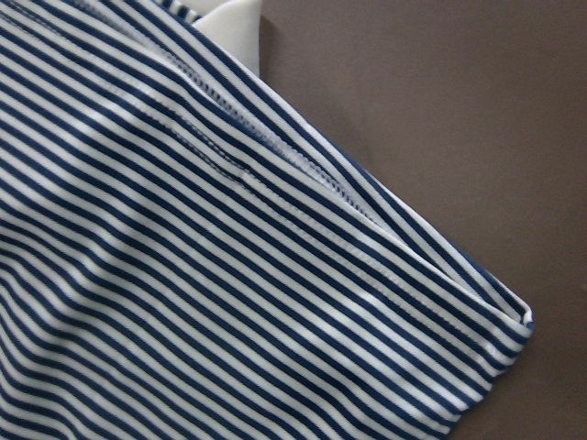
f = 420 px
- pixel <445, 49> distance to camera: 17.0 cm.
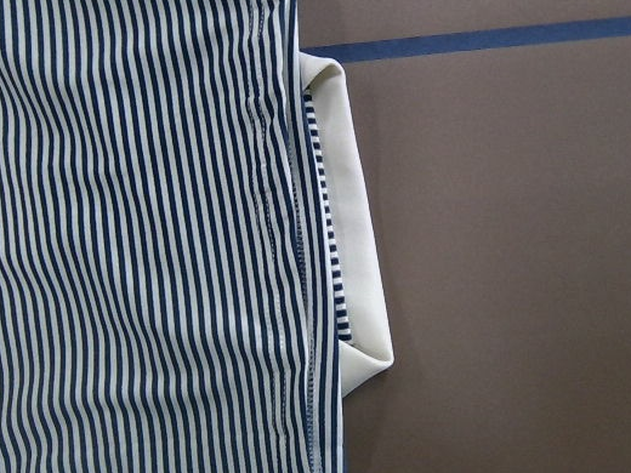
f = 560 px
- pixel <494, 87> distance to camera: 29.1 cm.
